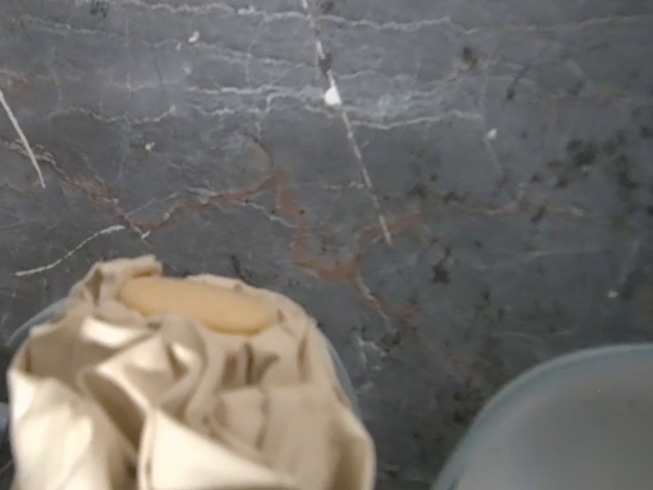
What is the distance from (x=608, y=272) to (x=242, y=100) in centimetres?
9.0

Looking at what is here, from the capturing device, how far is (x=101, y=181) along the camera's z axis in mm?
128

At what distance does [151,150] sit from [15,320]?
56 millimetres

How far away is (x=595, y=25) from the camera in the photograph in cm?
14.5

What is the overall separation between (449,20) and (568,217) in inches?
1.96

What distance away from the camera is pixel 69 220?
12.7 cm

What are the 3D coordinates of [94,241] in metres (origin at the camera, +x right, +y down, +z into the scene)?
(-0.060, -0.001, 0.127)

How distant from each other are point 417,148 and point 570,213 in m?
0.035

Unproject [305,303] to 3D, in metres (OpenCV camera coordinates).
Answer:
(-0.006, 0.014, 0.134)

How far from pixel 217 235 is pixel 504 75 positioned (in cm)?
7.3

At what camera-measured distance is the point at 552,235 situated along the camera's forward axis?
0.142m

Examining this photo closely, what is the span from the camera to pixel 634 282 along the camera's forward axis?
14.3 centimetres

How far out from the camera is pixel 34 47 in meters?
0.128

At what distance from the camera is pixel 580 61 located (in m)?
0.145

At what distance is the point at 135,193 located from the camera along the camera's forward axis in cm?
12.9

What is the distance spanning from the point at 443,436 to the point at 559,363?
2.9 cm

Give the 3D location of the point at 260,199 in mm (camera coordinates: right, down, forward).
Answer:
(-17, -11, 134)

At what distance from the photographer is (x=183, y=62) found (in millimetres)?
133
